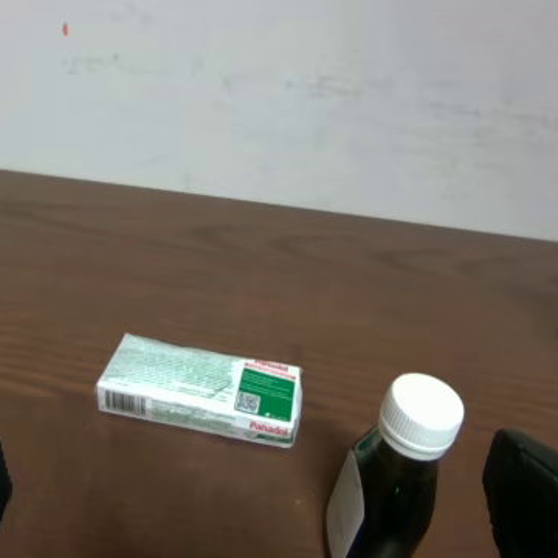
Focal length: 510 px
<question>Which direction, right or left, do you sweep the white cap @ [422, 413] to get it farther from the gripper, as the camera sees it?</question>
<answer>right</answer>
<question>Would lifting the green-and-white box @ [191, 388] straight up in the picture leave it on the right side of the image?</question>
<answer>no</answer>
